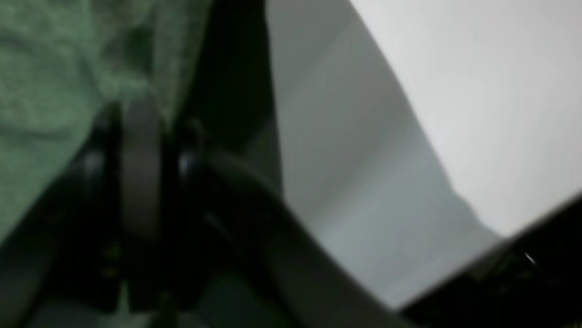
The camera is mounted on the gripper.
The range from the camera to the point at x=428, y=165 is 6.0 in.
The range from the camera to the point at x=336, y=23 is 6.5 in.
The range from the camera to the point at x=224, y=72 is 6.6 in.
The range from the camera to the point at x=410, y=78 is 6.2 in.
